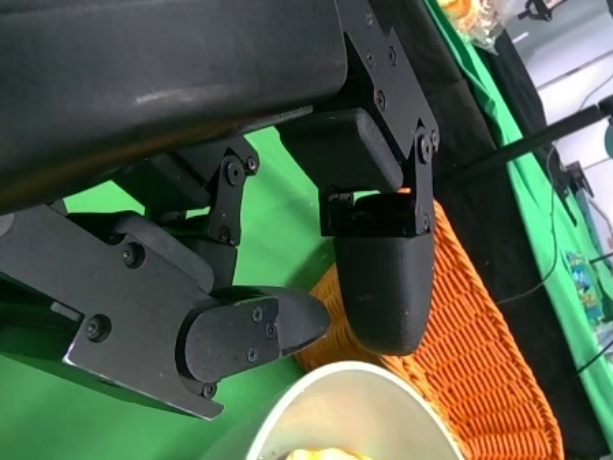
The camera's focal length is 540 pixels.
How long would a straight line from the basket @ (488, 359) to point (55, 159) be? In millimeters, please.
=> 444 millimeters.
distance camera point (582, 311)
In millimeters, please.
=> 863 millimeters.
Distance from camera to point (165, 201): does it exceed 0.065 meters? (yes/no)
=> Yes.
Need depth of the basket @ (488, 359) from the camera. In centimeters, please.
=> 45.1 centimeters.
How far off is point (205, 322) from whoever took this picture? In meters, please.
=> 0.118 meters.
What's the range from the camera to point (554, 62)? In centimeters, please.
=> 157.8 centimeters.
